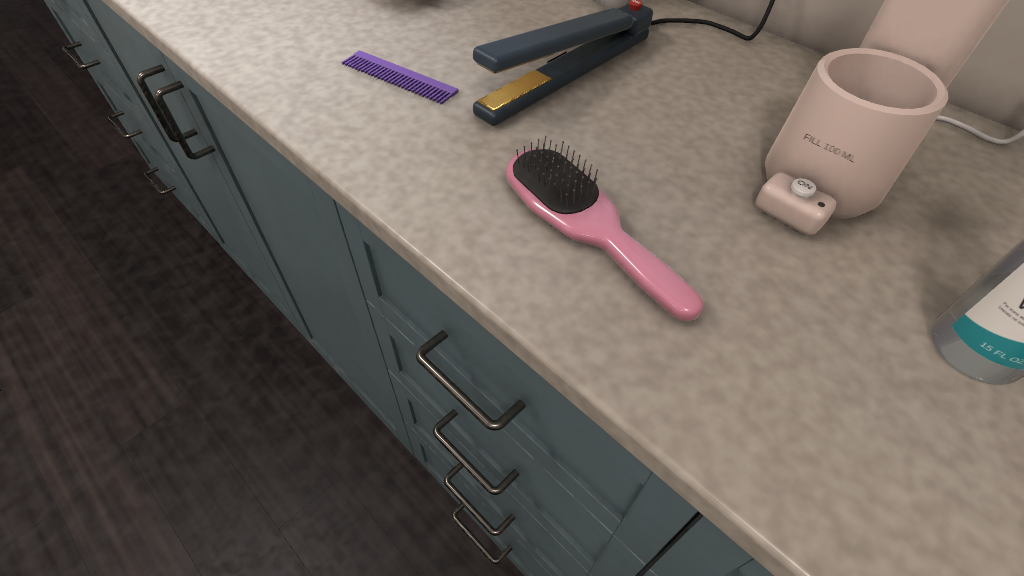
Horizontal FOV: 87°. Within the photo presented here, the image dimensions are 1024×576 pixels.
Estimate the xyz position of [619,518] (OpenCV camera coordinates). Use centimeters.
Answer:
(10.0, 21.4, 50.2)

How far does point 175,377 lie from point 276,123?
1042 mm

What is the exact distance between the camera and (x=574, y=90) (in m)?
0.624

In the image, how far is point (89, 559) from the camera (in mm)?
1085

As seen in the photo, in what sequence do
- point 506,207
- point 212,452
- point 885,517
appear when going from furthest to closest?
point 212,452 > point 506,207 > point 885,517

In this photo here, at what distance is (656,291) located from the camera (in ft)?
1.393

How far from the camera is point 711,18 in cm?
74.2

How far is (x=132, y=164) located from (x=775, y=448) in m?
2.142

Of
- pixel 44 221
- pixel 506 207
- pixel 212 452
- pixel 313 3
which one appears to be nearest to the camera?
pixel 506 207

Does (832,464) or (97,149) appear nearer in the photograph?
(832,464)

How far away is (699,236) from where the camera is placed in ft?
1.583

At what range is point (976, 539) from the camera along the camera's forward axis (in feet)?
1.077

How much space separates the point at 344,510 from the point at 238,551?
21.4cm

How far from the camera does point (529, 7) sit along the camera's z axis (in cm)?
75.1

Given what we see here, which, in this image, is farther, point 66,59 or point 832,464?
point 66,59

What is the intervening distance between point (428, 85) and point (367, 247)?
19.8cm

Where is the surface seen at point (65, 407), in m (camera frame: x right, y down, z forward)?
(-1.059, 0.283, 1.285)

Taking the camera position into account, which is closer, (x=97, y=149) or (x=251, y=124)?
(x=251, y=124)

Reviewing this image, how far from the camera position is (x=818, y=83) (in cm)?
44.8

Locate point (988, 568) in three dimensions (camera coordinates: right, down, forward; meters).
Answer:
(0.280, 0.165, 0.318)

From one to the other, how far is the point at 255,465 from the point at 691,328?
1123mm

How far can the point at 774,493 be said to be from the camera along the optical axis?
34.3 cm

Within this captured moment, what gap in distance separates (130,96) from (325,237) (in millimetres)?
813
